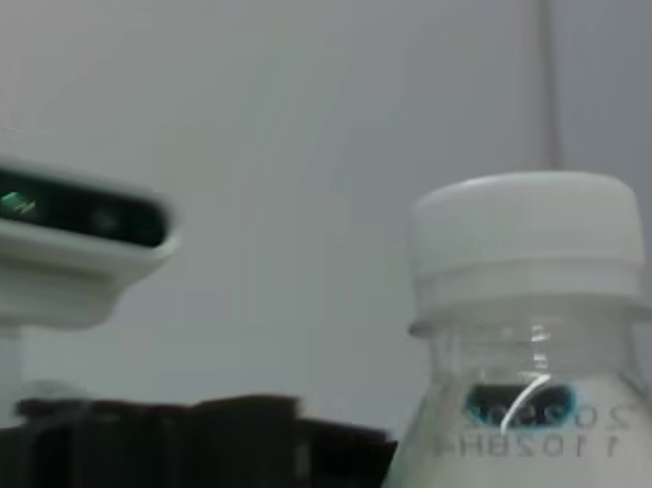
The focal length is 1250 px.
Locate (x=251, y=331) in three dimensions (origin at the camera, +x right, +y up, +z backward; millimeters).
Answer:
(-47, -56, -792)

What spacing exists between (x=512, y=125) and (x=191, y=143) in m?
0.21

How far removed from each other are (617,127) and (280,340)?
0.24m

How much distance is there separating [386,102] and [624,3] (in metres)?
0.15

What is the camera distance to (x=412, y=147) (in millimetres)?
820

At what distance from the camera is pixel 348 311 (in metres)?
0.81

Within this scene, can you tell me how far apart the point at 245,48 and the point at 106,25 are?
0.09 metres

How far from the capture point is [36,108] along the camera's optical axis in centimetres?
75.1

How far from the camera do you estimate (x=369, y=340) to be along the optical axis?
81.4 cm

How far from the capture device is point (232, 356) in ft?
2.59

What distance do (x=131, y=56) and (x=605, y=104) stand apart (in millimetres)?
290

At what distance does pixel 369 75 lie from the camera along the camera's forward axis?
81.1 centimetres

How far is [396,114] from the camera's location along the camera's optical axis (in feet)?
2.68

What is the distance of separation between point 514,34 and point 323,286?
20.8 cm

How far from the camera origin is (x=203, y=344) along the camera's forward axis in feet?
2.57

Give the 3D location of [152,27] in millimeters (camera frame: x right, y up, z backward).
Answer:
(-107, 133, -770)

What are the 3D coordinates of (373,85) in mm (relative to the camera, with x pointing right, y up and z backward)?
(30, 101, -812)

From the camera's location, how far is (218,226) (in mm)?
784
